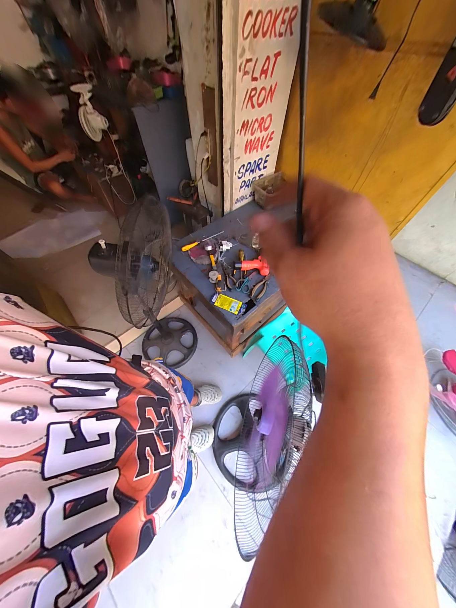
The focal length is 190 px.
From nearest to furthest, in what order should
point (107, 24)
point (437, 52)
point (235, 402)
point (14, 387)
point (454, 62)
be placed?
point (14, 387), point (454, 62), point (437, 52), point (235, 402), point (107, 24)

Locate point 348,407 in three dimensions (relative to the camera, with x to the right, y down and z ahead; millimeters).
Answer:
(61, 53, 98)

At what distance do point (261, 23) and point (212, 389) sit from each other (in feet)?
5.70

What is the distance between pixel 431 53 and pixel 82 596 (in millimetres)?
1564

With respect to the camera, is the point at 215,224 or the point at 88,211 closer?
the point at 215,224

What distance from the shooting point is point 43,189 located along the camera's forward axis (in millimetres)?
1920

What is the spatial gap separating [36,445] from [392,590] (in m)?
0.24

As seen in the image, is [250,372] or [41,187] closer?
[250,372]

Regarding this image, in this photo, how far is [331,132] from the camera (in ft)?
3.59

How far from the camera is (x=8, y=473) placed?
5.54 inches

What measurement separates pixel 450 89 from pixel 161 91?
1545 mm

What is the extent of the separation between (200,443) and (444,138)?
6.407ft

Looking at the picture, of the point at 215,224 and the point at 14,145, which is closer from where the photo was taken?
the point at 215,224

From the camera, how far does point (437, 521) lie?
104.2 cm

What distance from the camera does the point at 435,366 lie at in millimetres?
1432

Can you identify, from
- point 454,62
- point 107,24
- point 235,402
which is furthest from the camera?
point 107,24

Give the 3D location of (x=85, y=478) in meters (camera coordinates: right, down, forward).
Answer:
(-0.133, 0.163, 0.179)

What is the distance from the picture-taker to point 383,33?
0.72 metres

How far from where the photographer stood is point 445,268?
181.8 cm

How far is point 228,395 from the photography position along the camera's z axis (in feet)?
4.42

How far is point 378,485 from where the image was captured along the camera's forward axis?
0.09 m

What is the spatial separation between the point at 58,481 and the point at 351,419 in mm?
234

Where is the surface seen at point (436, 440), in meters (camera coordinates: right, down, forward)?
(1.339, 0.875, 1.230)
